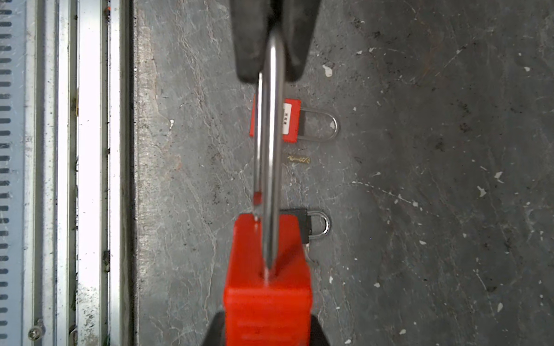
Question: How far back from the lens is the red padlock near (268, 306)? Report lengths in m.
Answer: Roughly 0.071 metres

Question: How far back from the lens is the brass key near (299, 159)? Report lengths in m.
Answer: Roughly 0.313 metres

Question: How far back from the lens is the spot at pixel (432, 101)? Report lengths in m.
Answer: Roughly 0.327 metres

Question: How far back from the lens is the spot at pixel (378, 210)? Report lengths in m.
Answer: Roughly 0.323 metres

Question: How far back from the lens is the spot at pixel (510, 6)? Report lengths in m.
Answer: Roughly 0.334 metres

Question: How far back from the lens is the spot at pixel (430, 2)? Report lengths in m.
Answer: Roughly 0.325 metres

